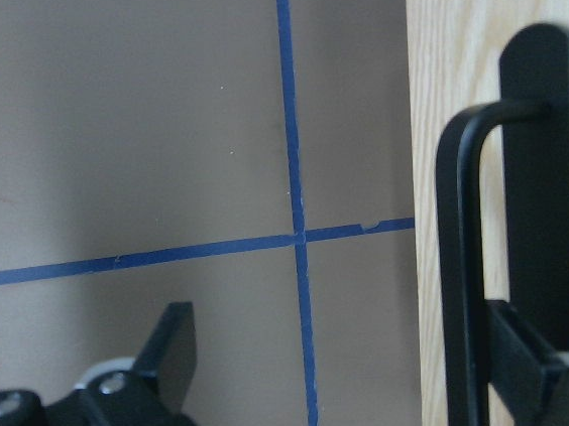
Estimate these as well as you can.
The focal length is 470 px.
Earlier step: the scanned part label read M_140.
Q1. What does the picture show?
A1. It shows a grey surface crossed by dark blue lines, with a pale wooden strip and a black curved handle-like part on the right, and dark gripper parts at the lower left.

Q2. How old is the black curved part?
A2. The photo can't show how old it is.

Q3. How far from the camera would you say the bar at (464, 263) is (cm)?
A3. 13.2 cm

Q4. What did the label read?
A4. M_140

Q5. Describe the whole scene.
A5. A grey surface is divided by dark blue lines that cross near the middle. Along the right side is a pale wood-grained strip with a black curved part in front of it. Dark mechanical parts and a whitish rounded shape appear at the lower left.

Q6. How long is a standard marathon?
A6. A standard marathon is about 42.2 kilometres long.

